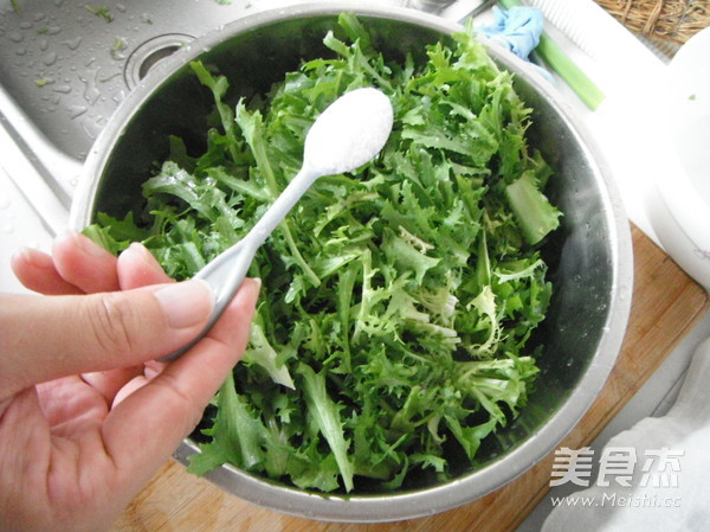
distant one of the white granular salt seen at <349, 132>, the blue cloth seen at <517, 31> - the blue cloth
larger camera distance the spoon handle seen at <245, 252> or the point at <628, 109> - the point at <628, 109>
the white plastic spoon seen at <321, 159> distance to camera - 30.7 cm
the point at <531, 448> camera range - 29.9 cm
camera depth of the point at <362, 231> - 32.5 cm
straight-line distance the blue cloth seen at <517, 31> to the point at <628, 109> - 7.8 cm
